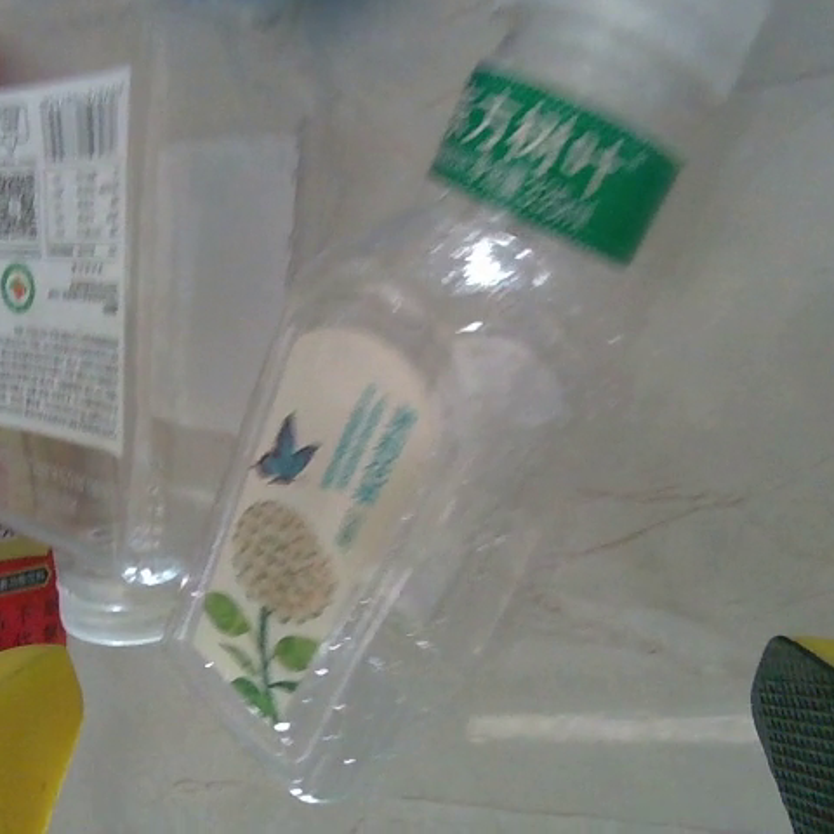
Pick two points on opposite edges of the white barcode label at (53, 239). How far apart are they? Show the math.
Real size: about 8.6 cm
Edges: (53, 82), (53, 436)
Apparent size = 436 - 82 = 354 px
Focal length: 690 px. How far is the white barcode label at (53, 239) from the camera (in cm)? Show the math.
Distance = focal length * real size / apparent size = 690 * 8.6 / 354 = 16.8 cm
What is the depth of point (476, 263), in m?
0.12
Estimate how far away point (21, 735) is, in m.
0.08
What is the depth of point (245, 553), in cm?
13.4
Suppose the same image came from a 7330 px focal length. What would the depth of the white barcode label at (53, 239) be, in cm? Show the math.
Distance = focal length * real size / apparent size = 7330 * 8.6 / 354 = 178.1 cm
